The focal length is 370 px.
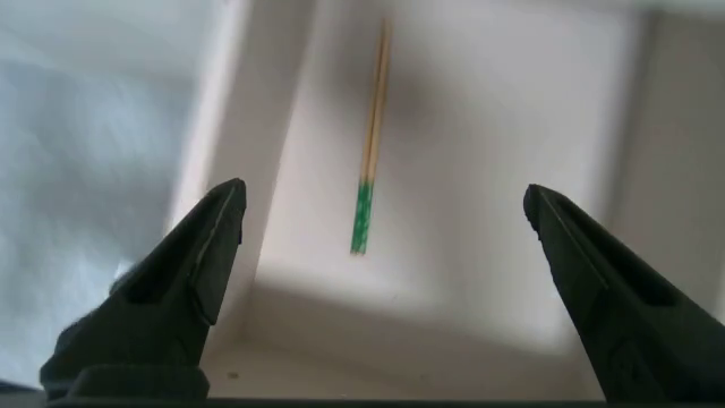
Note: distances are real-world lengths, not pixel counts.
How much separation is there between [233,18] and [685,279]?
35.9 centimetres

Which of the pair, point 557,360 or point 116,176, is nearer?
point 557,360

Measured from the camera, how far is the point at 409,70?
1.259 ft

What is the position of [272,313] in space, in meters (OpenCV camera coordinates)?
(-0.090, 0.113, 0.377)

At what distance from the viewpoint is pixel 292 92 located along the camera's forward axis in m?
0.377

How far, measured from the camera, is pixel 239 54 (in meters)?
0.279

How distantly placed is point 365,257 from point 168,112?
658 mm

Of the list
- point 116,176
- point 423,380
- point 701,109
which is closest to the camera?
point 701,109

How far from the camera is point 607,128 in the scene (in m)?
0.345

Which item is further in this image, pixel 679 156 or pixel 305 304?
pixel 305 304

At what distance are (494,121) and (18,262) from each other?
42.62 inches

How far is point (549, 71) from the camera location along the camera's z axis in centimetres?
36.5

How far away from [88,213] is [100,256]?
10.0cm

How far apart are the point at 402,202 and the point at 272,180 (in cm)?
13.4

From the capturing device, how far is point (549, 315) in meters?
0.349

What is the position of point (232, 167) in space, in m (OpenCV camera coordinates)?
(-0.104, -0.029, 0.299)

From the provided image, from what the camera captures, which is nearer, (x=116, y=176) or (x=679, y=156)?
(x=679, y=156)

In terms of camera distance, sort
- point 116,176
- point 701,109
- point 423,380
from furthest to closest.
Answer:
1. point 116,176
2. point 423,380
3. point 701,109

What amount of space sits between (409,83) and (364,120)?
0.060 metres

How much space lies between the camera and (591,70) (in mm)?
354

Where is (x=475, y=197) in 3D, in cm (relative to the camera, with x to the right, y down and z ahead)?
(11.2, -0.5, 36.5)

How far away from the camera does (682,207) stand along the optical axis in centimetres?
25.7

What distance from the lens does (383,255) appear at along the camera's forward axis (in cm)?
37.1
